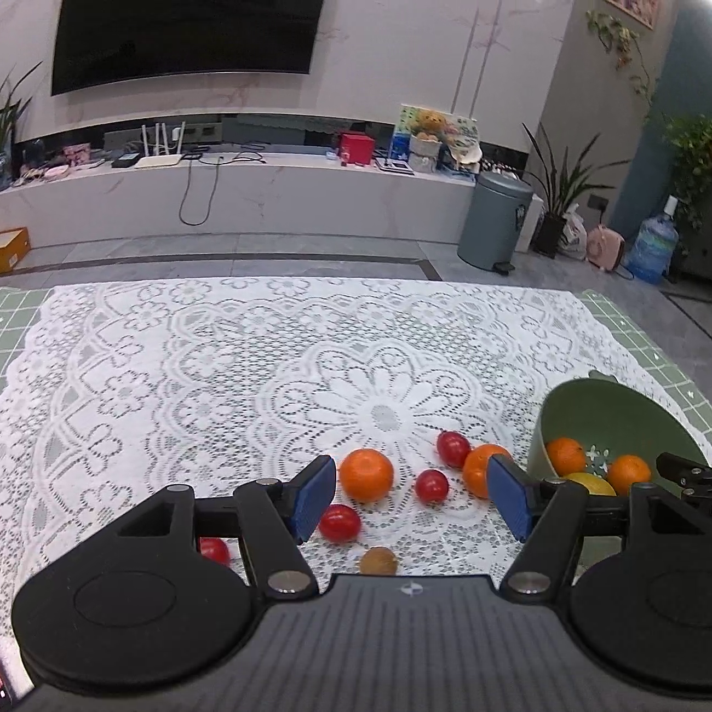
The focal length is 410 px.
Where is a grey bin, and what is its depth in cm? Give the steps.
Position in the image: (494, 218)
Opposite edges: (466, 214), (521, 230)
Size in pixels = √((521 − 466)² + (230 − 214)²) = 57 px
True size ≈ 24.8 cm
Distance = focal length × true size ÷ size in pixels = 410 × 24.8 ÷ 57 = 178.4 cm
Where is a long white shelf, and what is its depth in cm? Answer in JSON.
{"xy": [245, 192], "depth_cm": 147.4}
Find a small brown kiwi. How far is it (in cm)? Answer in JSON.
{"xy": [378, 560], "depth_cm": 26.5}
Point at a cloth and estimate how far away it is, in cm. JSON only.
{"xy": [217, 383], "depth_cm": 38.8}
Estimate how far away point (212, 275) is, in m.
1.31
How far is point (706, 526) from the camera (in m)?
0.07
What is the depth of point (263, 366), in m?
0.42
